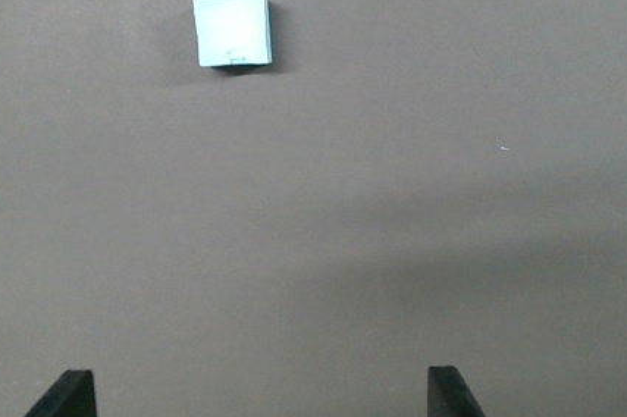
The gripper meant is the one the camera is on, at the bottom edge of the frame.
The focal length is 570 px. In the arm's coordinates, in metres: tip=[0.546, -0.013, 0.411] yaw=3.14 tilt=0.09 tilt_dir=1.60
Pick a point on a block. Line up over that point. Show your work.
Block: pixel (231, 22)
Spot straight below the gripper: (288, 179)
Gap right in the picture ≈ -0.044 m
Gap up in the picture ≈ 0.146 m
Picture right, in the arm's axes = (cos(yaw), sin(yaw)) = (cos(3.14), sin(3.14)) = (-1.000, 0.002)
Picture up, in the arm's axes = (-sin(yaw), cos(yaw)) = (-0.002, -1.000)
Move = gap right × picture right + gap up × picture up = -0.044 × (-1.000, 0.002) + 0.146 × (-0.002, -1.000) = (0.044, -0.146) m
Target = tip + move = (0.546, -0.013) + (0.044, -0.146) = (0.590, -0.159) m
Distance to move = √(0.044² + (-0.146)²) = 0.152 m
Lined up to begin with (within 0.02 m)? 0.152 ≥ 0.02, so no
